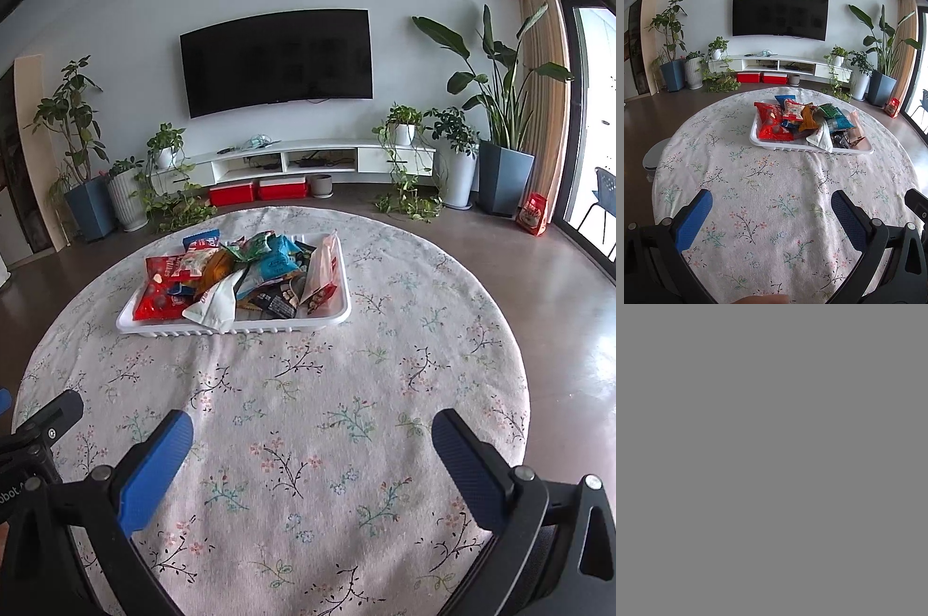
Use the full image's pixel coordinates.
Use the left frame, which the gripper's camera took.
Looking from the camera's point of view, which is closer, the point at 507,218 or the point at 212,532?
the point at 212,532

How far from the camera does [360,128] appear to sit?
6.068 ft

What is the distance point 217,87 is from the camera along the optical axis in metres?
1.60

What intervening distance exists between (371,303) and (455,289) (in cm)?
11.9

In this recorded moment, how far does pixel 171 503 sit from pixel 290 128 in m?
2.28

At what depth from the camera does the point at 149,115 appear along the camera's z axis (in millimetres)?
1676

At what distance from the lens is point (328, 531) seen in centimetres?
15.2

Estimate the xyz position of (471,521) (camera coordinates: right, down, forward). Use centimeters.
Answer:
(11.3, 14.4, 13.6)

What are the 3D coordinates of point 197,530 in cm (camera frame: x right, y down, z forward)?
(-8.0, 15.7, 15.1)

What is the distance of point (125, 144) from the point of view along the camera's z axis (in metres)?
1.79

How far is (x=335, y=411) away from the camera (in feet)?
0.75

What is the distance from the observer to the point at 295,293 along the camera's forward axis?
1.058ft

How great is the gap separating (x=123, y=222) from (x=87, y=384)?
222.5 cm

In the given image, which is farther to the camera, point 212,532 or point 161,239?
point 161,239

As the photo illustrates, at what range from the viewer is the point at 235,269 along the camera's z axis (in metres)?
0.34

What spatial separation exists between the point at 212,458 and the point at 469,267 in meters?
1.43

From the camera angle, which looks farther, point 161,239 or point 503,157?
point 503,157
